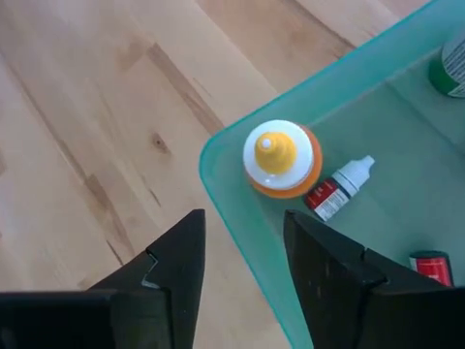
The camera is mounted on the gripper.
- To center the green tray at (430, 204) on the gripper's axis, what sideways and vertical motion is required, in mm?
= right: 117 / down: 28
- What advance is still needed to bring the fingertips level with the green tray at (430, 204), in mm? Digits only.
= 76
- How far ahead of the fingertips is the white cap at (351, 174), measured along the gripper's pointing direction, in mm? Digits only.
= 81
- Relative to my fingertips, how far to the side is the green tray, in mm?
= right: 117
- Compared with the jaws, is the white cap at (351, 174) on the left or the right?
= right
